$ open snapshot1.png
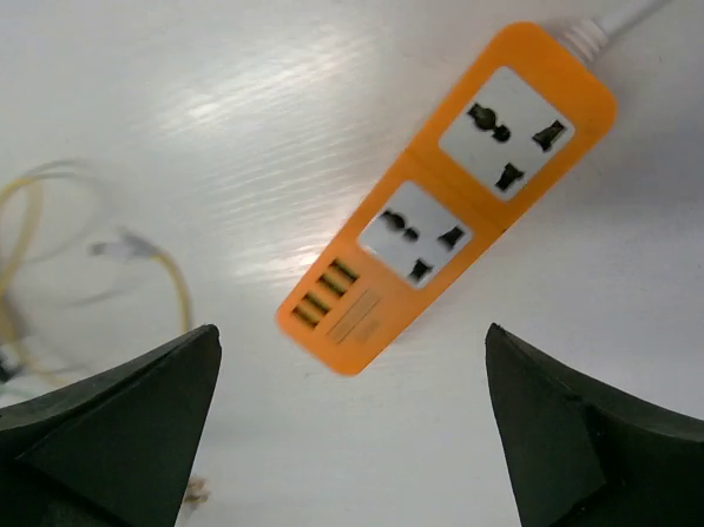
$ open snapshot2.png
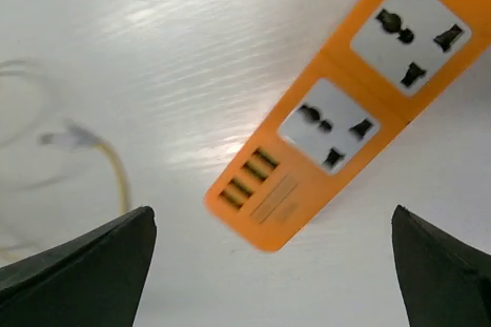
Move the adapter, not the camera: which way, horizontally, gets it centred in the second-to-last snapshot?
left
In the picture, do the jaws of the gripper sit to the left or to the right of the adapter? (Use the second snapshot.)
left
